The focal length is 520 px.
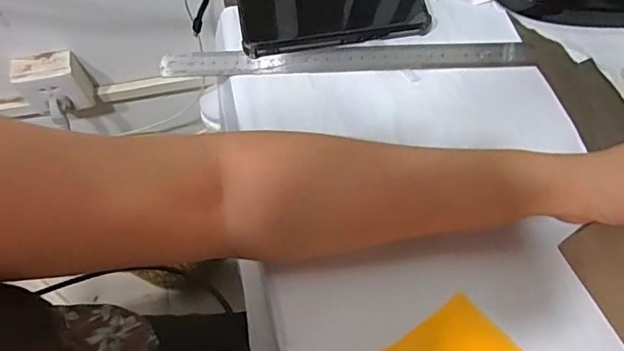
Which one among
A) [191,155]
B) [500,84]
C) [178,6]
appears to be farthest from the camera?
[178,6]

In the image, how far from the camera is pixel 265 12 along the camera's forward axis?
31.01 inches

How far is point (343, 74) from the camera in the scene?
0.45m

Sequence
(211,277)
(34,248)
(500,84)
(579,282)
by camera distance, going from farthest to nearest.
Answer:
(211,277) → (500,84) → (579,282) → (34,248)

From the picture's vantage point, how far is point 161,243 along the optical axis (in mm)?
319

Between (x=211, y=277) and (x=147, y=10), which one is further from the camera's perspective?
(x=211, y=277)

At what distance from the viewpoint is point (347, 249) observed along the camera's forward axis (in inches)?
14.01

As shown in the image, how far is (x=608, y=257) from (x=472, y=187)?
0.350 feet

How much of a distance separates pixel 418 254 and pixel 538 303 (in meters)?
0.09

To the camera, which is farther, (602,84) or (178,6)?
(178,6)

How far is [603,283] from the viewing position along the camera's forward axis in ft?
1.16

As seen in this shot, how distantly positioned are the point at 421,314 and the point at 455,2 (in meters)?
0.29

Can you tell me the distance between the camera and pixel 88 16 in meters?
0.72

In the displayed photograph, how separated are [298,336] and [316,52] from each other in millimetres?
242

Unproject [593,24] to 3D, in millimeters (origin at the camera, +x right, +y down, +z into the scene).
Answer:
(247, -132, 460)

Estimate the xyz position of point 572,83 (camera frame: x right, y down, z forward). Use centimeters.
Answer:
(21.7, -7.6, 43.5)

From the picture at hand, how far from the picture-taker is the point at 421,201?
335 millimetres

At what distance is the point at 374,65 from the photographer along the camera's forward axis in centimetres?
45.3

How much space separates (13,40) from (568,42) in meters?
0.70

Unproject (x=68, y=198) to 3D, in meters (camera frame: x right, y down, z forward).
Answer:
(-0.125, 0.012, 0.268)

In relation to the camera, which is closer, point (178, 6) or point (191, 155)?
point (191, 155)

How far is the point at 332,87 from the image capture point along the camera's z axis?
451 mm

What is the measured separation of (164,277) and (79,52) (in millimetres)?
445
